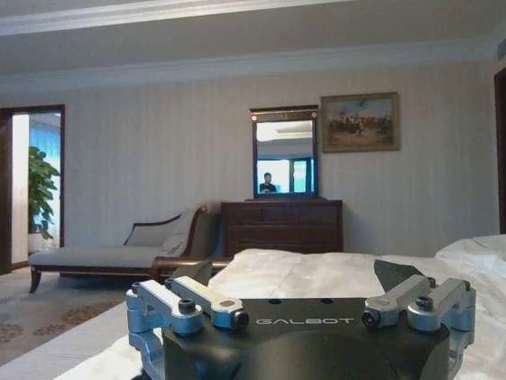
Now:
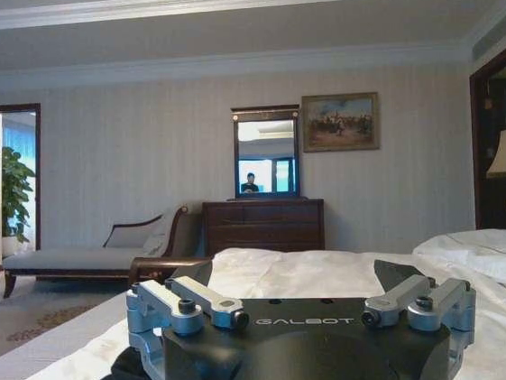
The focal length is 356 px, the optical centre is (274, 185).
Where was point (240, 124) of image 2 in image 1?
[258, 124]
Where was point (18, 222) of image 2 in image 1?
[43, 219]
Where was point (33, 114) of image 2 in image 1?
[58, 115]
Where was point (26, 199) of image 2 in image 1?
[51, 198]
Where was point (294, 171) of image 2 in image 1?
[312, 171]
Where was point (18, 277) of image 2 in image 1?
[43, 273]
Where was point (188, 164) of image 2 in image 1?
[206, 164]
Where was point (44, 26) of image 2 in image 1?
[70, 29]
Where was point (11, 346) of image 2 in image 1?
[38, 340]
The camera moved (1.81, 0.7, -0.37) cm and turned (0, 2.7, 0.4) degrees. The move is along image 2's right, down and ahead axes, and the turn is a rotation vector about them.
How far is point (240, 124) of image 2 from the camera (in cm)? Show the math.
Same point in image 1: (258, 124)
Lens distortion: small
Without the rotation = (258, 124) rotated by (0, -2.7, -0.4) degrees = (241, 124)
Parallax in x = 241 - 240 = 1 px, too small to triangulate
Depth ≈ 382.5 cm
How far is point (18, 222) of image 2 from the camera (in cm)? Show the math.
Same point in image 1: (43, 219)
Lens distortion: small
Without the rotation = (43, 219) rotated by (0, -2.7, -0.4) degrees = (19, 222)
Parallax in x = 19 - 18 = 1 px, too small to triangulate
Depth ≈ 501.7 cm
